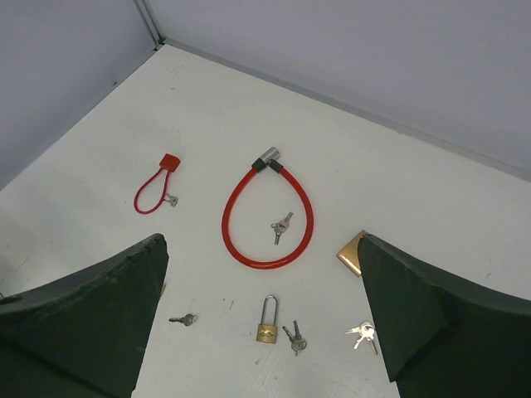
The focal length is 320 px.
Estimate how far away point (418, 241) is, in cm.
54.7
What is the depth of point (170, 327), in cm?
53.5
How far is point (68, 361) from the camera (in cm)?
7.4
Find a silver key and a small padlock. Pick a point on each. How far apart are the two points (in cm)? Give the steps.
Silver key: pixel (299, 343), depth ≈ 49.5 cm
Small padlock: pixel (266, 335), depth ≈ 49.9 cm
Difference in the image plane ≈ 5.2 cm
Depth difference = 49.9 - 49.5 = 0.4 cm
Straight-line distance = √(difference in the image plane² + depth difference²) = √(5.2² + 0.4²) = 5.2 cm
